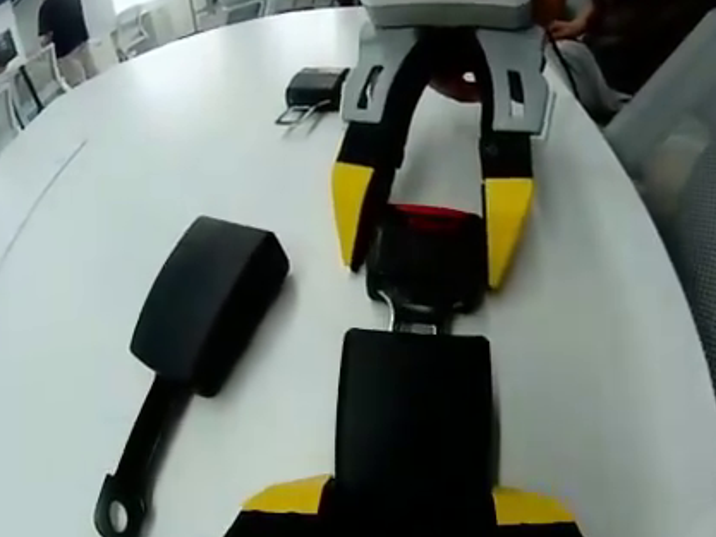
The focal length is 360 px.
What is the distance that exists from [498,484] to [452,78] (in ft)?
0.70

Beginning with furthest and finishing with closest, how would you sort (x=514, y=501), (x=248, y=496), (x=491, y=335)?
(x=491, y=335) > (x=248, y=496) > (x=514, y=501)

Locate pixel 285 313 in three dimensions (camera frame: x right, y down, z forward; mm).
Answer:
(-33, 20, 162)

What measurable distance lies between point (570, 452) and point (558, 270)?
91mm

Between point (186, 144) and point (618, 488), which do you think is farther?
point (186, 144)

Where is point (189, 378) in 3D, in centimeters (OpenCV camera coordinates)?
(-6.6, 4.0, 12.5)

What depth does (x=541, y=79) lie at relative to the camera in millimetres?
136

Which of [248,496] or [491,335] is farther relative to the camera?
[491,335]

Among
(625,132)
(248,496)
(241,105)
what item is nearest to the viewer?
(248,496)

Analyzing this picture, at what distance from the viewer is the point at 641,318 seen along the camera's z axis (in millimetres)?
142

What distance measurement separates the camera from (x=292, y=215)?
0.20 meters

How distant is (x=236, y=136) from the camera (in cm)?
26.7

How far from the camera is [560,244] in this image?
0.17m

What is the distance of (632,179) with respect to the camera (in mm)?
225

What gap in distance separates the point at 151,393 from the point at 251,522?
0.290 ft

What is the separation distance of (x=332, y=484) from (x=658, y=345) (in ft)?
0.54

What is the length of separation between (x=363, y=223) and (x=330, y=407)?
8.2 centimetres

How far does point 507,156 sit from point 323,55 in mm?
322

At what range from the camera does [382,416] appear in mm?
101

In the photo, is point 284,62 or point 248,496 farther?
point 284,62

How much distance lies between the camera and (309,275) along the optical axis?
0.17 meters

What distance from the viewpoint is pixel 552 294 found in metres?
0.15

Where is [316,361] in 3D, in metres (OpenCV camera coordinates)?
(-0.018, 0.038, 0.146)
